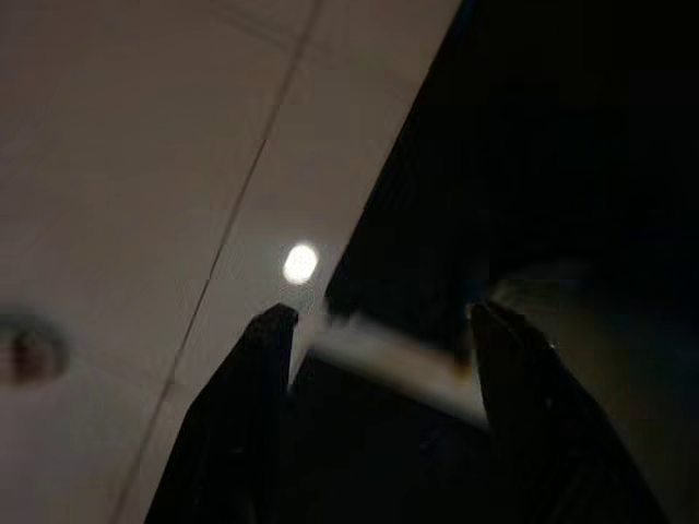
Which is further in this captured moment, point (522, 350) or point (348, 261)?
point (348, 261)

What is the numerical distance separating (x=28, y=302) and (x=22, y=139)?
0.32 meters

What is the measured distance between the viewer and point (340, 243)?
694 millimetres

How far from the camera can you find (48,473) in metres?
0.80

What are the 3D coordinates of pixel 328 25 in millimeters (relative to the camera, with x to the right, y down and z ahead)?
(-42, -365, 691)

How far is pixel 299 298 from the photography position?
2.310 feet

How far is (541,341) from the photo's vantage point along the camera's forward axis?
8.9 cm

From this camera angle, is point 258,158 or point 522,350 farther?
point 258,158

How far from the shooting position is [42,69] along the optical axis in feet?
2.80

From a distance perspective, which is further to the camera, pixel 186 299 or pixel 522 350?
pixel 186 299

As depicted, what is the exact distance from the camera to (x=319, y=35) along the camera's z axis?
0.70 metres

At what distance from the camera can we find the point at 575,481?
2.62 inches

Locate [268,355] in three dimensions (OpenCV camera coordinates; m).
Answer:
(-0.017, 0.018, 0.087)

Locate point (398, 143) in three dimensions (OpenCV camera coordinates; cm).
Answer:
(6.6, -17.9, 68.3)

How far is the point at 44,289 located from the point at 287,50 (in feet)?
1.99

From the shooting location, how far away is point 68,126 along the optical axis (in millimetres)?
843

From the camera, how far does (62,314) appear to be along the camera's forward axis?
0.79 meters

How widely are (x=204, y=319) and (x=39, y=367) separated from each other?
1.106 ft

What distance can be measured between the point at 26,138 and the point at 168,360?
523 mm

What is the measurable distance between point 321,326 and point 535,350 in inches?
24.38

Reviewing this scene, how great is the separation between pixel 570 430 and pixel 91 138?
0.96 m
